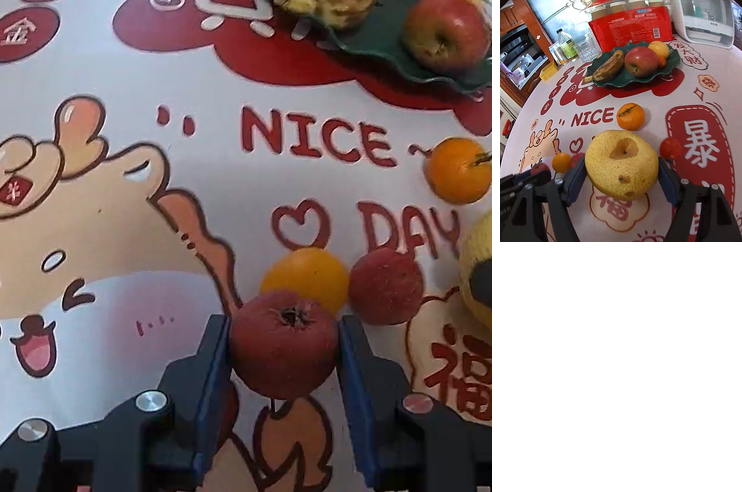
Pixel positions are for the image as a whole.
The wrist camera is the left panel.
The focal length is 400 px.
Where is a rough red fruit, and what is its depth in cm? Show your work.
Pixel: (387, 289)
Edge pixels: (387, 247), (387, 325)
Apparent size = 325 - 247 = 78 px
True size ≈ 3.3 cm
Distance = focal length * true size / apparent size = 400 * 3.3 / 78 = 16.9 cm
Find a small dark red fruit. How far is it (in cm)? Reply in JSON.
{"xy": [283, 347], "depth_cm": 10.2}
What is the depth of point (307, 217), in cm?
19.0
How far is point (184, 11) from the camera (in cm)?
24.0
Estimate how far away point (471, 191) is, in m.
0.203
